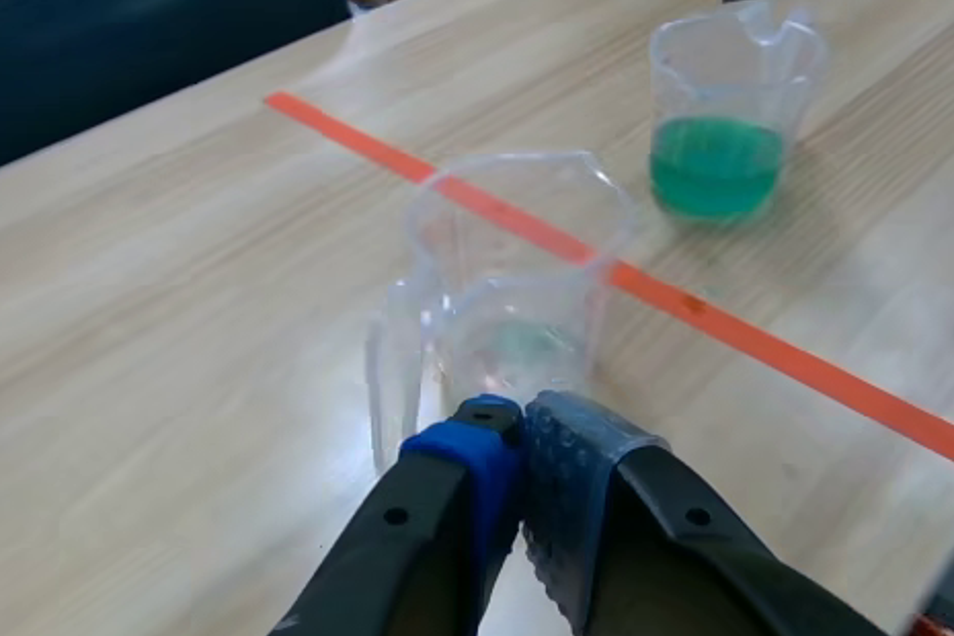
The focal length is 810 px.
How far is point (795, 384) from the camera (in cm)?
37.1
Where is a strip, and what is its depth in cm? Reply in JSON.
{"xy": [934, 433], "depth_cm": 34.6}
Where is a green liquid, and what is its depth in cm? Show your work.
Position in the image: (714, 167)
Opposite edges: (650, 158), (776, 176)
Apparent size = sqrt((776 - 650)**2 + (176 - 158)**2) = 127 px
Actual size ~ 7.0 cm
Depth = focal length * actual size / apparent size = 810 * 7.0 / 127 = 44.6 cm
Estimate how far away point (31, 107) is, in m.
0.587
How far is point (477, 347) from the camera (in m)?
0.344
